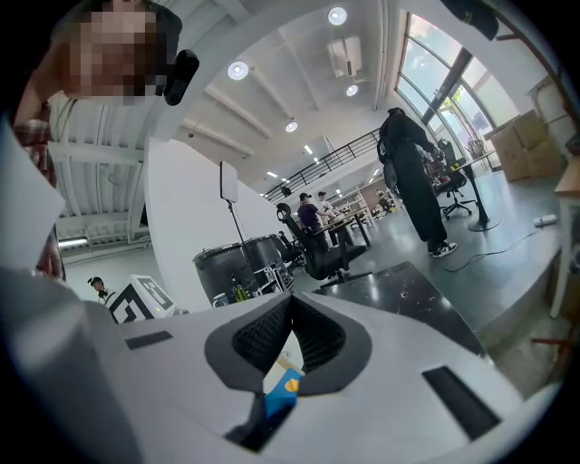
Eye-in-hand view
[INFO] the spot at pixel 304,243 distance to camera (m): 1.23
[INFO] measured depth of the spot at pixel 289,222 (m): 1.21
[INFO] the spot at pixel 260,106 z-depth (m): 4.42
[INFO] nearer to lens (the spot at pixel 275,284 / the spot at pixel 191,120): spot at pixel 275,284
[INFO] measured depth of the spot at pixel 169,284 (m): 0.77
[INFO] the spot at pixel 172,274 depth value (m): 0.83
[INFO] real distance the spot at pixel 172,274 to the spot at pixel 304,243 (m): 1.14
